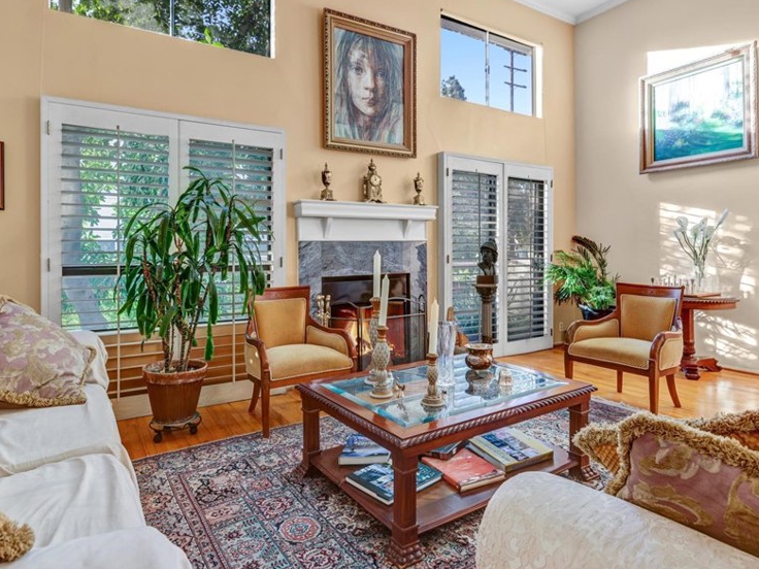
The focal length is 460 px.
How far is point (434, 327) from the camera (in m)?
1.944
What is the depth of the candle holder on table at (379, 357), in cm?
218.4
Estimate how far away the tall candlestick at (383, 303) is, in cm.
203.3
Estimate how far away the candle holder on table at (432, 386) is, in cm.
198.6
